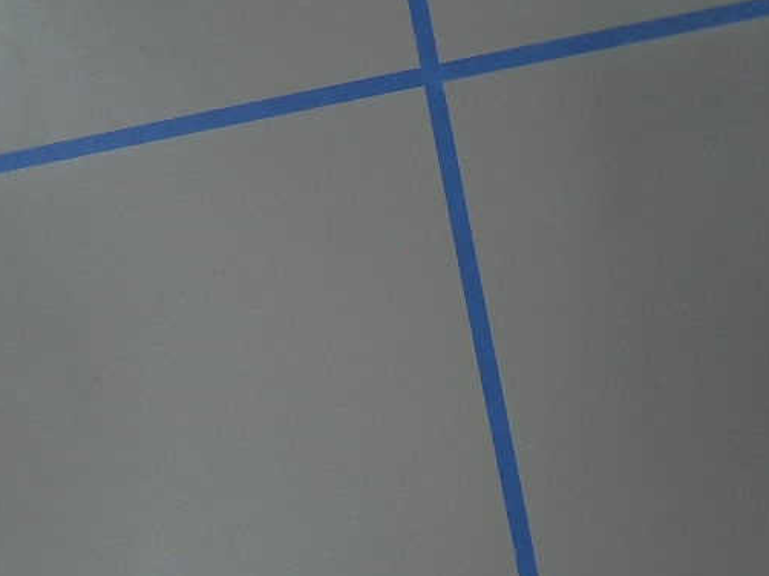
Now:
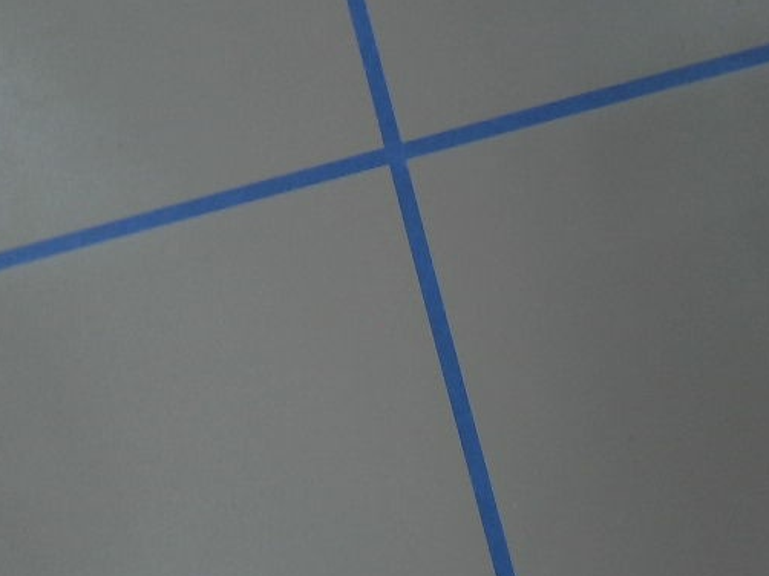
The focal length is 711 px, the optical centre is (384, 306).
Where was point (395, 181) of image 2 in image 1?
[430, 104]
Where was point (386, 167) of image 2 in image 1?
[421, 89]
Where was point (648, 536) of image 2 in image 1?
[667, 488]
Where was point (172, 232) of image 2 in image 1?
[191, 143]
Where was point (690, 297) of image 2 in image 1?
[730, 246]
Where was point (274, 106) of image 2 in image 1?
[307, 15]
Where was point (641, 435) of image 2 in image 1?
[667, 385]
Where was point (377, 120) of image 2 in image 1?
[415, 37]
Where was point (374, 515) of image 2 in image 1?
[386, 450]
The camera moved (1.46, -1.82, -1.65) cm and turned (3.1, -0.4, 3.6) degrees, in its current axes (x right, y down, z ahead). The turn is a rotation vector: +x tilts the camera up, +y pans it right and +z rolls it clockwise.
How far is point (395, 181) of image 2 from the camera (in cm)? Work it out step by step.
Match in image 1: (430, 104)
Lens distortion: small
Without the rotation = (430, 104) rotated by (-3.1, 0.4, -3.6) degrees = (423, 142)
Disparity in y = 142 - 181 = -39 px
Pixels from centre = 142 - 306 = -164 px
Depth = (focal length · move down - pixels from centre · move ahead) / disparity = (711 · (-1.82) - (-164) · (-1.65)) / (-39) = (-1294.02 - 270.6) / (-39) = -1564.62 / (-39) = 40.1 cm
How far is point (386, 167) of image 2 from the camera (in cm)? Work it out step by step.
Match in image 1: (421, 89)
Lens distortion: small
Without the rotation = (421, 89) rotated by (-3.1, 0.4, -3.6) degrees = (413, 128)
Disparity in y = 128 - 167 = -39 px
Pixels from centre = 128 - 306 = -178 px
Depth = (focal length · move down - pixels from centre · move ahead) / disparity = (711 · (-1.82) - (-178) · (-1.65)) / (-39) = (-1294.02 - 293.7) / (-39) = -1587.72 / (-39) = 40.7 cm
